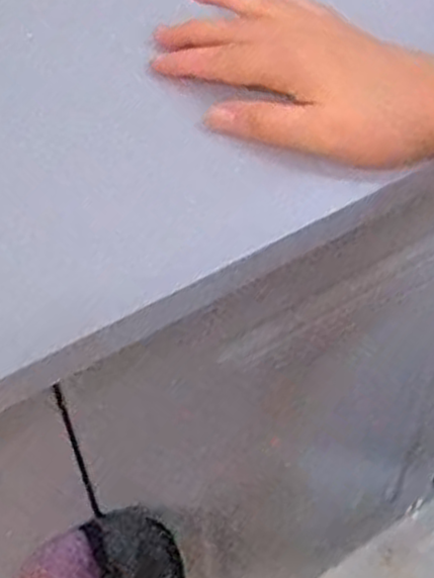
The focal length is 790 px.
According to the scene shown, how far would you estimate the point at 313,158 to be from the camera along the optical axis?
363mm

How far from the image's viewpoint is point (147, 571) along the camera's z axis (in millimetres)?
485

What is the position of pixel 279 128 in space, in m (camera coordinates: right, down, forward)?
(0.029, -0.075, 0.361)

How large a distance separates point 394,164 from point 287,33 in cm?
8.6

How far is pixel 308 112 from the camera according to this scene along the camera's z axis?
352 mm

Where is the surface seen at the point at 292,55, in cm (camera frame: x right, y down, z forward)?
(3.6, -11.2, 36.7)

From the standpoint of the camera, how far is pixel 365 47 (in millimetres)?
368

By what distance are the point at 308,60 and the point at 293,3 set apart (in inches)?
1.95

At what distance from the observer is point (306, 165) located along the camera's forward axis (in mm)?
367

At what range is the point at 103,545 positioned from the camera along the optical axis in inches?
18.81

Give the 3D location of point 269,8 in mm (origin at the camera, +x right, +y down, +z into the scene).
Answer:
(27, -145, 395)

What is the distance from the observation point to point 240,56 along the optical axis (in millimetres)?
376

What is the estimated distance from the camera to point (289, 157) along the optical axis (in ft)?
1.20

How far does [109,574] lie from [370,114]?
30.1 centimetres

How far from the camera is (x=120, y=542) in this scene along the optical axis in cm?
48.4
